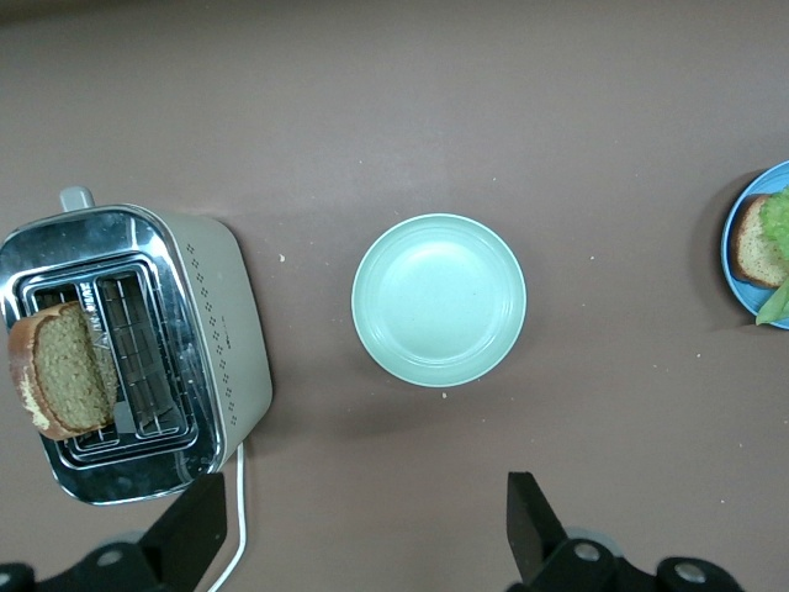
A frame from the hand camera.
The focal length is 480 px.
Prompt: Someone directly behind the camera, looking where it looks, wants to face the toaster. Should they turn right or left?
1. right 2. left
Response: 2. left

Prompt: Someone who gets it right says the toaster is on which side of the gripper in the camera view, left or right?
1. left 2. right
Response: 1. left

